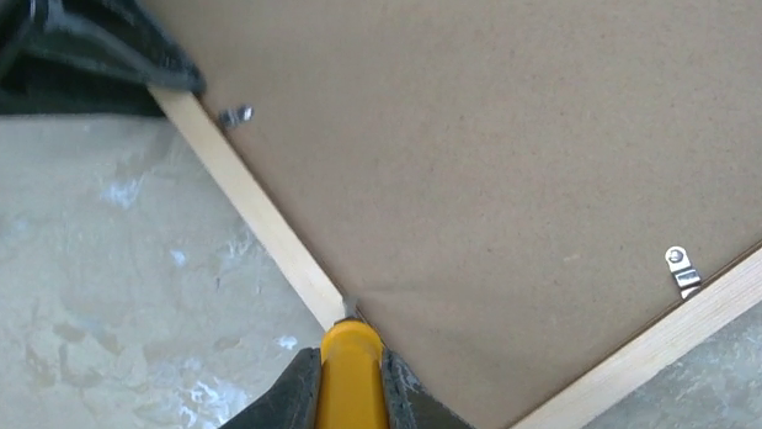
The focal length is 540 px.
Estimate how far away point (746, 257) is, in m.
0.200
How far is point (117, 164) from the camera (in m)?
0.273
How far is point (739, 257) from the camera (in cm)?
20.1
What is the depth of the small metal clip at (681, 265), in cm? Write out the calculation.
Actual size ≈ 1.9 cm
Edge pixels: (673, 247), (693, 292)
Apparent size = √((693 - 673)² + (292 - 247)²) = 49 px
Distance = focal length × actual size / apparent size = 540 × 1.9 / 49 = 20.9 cm
